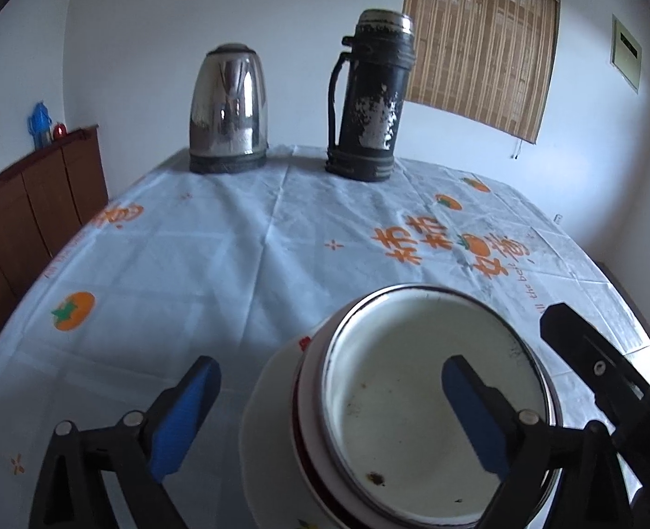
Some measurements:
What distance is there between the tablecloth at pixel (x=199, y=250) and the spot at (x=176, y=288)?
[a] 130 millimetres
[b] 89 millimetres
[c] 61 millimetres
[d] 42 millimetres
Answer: c
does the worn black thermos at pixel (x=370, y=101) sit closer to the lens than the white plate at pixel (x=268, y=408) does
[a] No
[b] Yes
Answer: a
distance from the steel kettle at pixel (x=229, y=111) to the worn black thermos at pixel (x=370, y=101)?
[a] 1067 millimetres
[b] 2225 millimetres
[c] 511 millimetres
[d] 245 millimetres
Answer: d
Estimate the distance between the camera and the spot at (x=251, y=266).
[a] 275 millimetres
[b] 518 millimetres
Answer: a
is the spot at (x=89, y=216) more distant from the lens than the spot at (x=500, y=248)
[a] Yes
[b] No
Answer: a
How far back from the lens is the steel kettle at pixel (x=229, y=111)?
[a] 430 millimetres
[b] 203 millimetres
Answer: a
